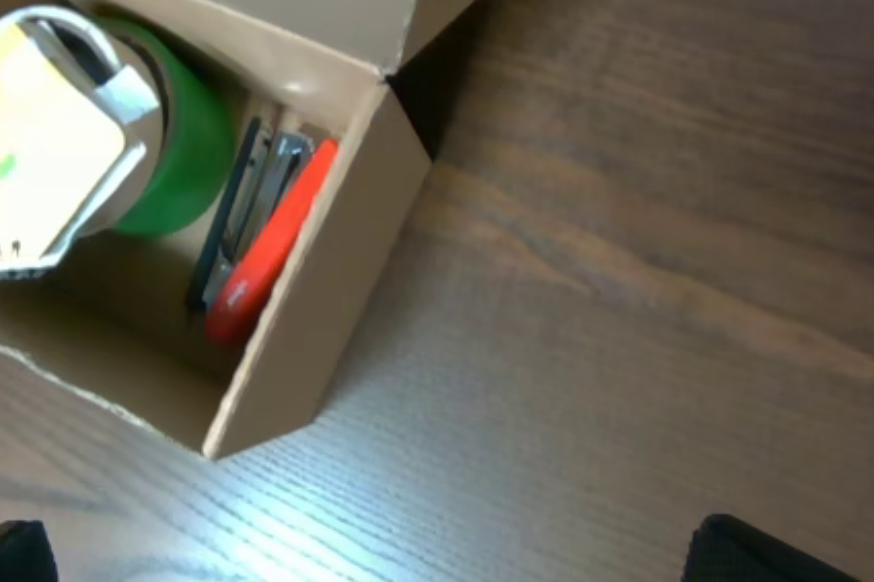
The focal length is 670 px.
Which way should the camera pan to push the green-edged tape roll further from the centre of the view, right or left? Format: JSON
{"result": "right"}
Nudging the green-edged tape roll sideways with fingers on its left side in the camera's view: toward the gripper or away from the gripper? Format: JSON
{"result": "toward the gripper"}
